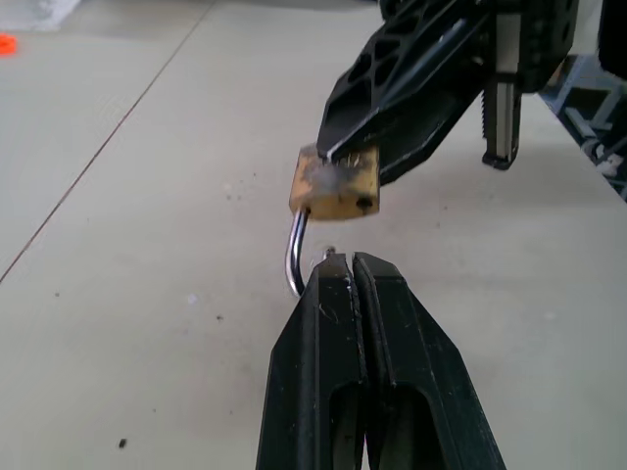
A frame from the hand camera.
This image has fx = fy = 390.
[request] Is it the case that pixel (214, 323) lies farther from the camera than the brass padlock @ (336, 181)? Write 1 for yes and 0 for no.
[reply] 1
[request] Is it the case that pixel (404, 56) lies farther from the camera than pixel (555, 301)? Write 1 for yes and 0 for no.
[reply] 0
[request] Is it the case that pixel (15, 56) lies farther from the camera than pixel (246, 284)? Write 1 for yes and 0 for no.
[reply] 1
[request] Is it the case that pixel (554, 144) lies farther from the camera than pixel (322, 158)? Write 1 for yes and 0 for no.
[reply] 1
